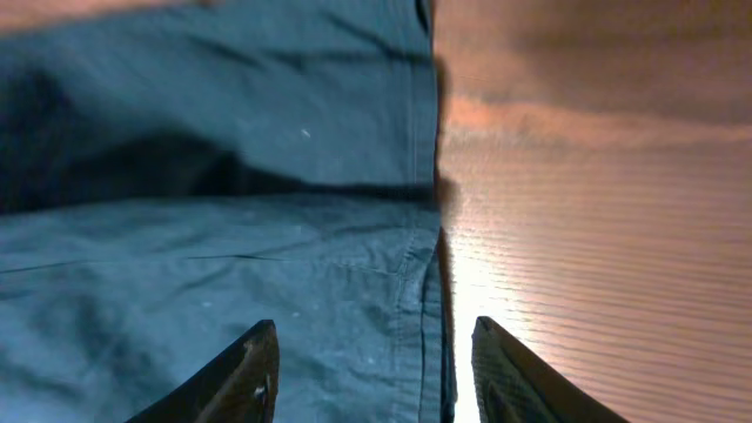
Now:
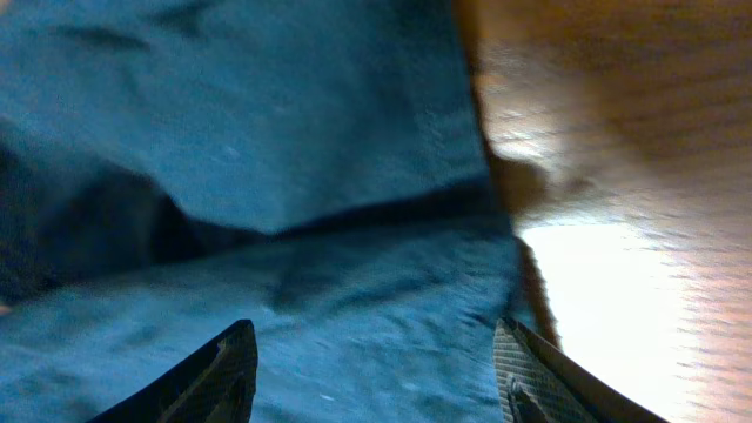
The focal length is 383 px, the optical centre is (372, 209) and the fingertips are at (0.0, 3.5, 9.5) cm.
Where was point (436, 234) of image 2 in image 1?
[402, 204]
